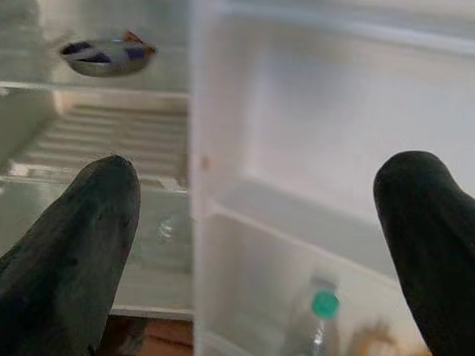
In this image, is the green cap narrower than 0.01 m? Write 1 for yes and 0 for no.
0

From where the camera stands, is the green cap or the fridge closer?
The fridge

